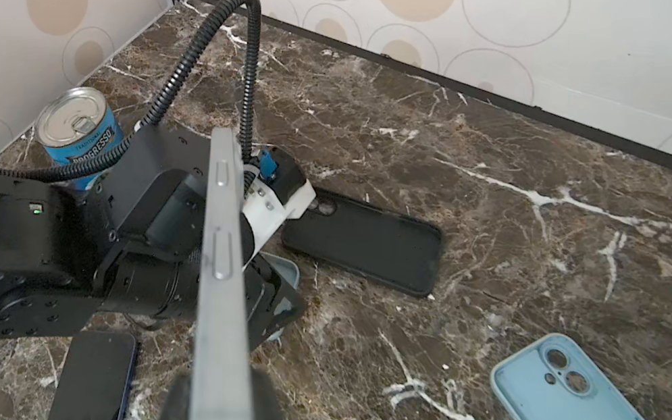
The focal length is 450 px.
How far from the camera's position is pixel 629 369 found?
43.8cm

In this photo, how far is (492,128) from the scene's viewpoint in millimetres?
562

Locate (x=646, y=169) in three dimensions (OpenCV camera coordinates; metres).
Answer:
(0.292, -0.044, 0.534)

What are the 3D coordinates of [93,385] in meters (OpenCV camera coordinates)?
(-0.226, 0.154, 0.406)

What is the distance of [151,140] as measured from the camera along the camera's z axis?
24.0 centimetres

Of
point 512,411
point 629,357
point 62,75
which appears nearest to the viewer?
point 512,411

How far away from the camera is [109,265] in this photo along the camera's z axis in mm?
246

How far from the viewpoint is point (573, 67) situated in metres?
0.553

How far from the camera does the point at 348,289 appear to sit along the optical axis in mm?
466

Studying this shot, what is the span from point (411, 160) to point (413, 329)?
177 millimetres

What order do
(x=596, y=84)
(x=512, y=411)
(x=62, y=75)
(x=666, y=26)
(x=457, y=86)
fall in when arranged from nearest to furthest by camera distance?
(x=512, y=411) → (x=666, y=26) → (x=596, y=84) → (x=457, y=86) → (x=62, y=75)

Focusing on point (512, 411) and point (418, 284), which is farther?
point (418, 284)

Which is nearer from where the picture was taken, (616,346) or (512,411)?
(512,411)

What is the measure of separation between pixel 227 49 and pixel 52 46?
289 millimetres

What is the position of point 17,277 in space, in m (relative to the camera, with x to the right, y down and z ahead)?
(-0.158, 0.033, 0.202)

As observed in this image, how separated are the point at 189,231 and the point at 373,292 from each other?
24.1 centimetres

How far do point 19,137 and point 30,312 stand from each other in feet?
1.624

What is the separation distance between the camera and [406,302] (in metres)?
0.460

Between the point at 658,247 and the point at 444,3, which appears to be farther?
the point at 444,3

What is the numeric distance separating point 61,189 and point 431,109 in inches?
17.31

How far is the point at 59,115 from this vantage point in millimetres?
446

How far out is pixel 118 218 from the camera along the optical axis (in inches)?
9.43

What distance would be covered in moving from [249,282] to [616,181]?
38.7 centimetres
